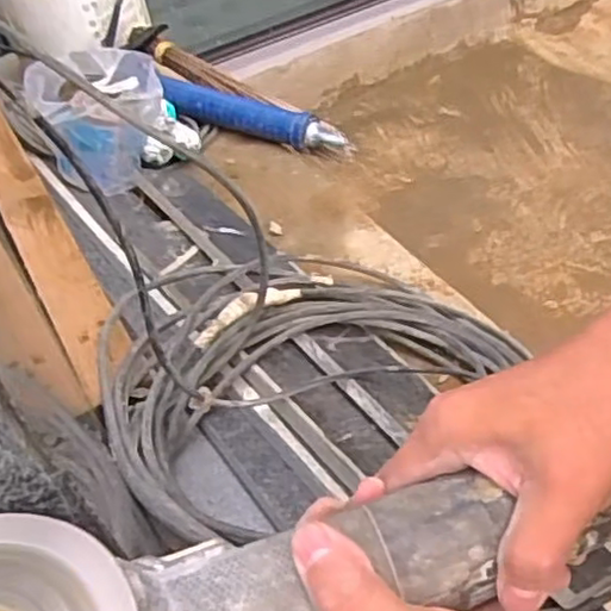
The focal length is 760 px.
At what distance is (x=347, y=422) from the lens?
0.773 m

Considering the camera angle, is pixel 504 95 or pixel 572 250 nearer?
pixel 572 250

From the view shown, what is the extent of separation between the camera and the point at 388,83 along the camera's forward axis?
2.602m

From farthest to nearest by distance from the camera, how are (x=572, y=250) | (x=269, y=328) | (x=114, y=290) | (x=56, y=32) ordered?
(x=572, y=250), (x=56, y=32), (x=114, y=290), (x=269, y=328)

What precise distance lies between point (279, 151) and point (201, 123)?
15.7 centimetres

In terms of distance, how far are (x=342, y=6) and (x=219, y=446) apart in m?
1.922

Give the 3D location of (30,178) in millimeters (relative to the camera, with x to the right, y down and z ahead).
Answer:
(-363, -170, 1077)

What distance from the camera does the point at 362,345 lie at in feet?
2.873

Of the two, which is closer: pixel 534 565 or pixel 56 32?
pixel 534 565

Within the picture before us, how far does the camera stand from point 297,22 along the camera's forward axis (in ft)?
7.677

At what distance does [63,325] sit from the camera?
0.861 meters

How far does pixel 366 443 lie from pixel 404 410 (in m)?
0.051

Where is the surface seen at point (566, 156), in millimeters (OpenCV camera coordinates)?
(779, -443, 2183)

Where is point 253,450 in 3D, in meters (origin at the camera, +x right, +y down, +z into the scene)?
(-0.050, 0.148, 0.778)

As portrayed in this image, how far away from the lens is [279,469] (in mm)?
758

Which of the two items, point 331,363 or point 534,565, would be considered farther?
point 331,363

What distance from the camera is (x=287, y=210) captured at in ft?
3.765

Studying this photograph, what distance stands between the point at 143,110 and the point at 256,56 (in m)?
1.359

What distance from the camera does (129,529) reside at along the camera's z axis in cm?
57.5

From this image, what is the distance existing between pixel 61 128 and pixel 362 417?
58.6 centimetres

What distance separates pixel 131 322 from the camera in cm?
85.3

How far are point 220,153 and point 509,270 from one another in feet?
2.874

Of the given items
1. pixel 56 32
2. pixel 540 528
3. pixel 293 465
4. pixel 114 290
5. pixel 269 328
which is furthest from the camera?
pixel 56 32
